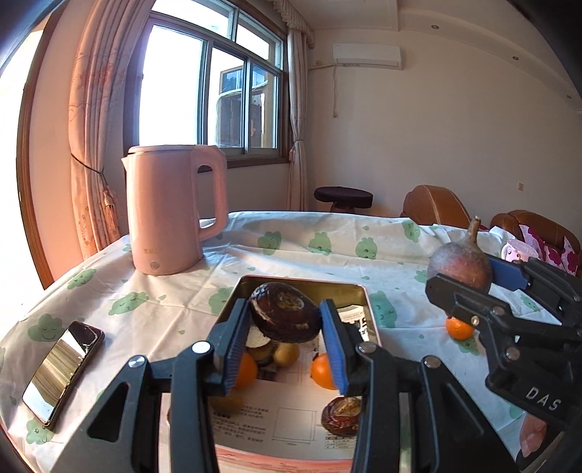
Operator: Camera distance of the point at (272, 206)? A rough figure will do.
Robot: Roughly 2.2 meters.
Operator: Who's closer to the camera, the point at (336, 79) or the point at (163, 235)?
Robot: That's the point at (163, 235).
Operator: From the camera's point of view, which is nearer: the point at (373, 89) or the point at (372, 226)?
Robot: I'd say the point at (372, 226).
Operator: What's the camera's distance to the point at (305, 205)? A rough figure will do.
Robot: Its depth is about 2.5 meters.
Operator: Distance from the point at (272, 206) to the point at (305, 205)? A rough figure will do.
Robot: Around 0.5 meters, point to point.
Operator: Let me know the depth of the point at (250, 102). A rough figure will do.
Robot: Somewhere near 1.6 meters.
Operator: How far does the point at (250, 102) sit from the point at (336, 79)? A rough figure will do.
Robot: I get 1.2 meters.
